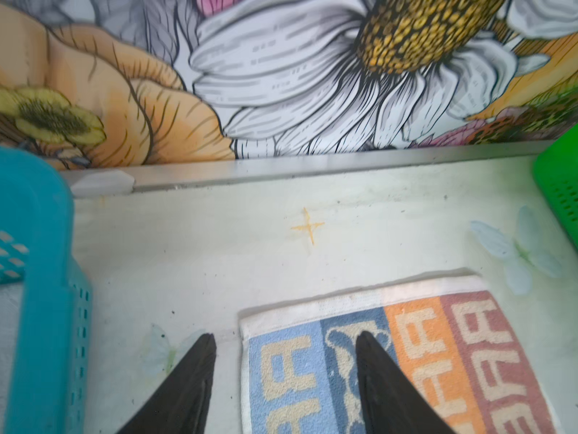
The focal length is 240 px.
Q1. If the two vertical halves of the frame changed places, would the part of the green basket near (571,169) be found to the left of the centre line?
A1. yes

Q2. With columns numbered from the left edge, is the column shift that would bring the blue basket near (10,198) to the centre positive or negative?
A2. positive

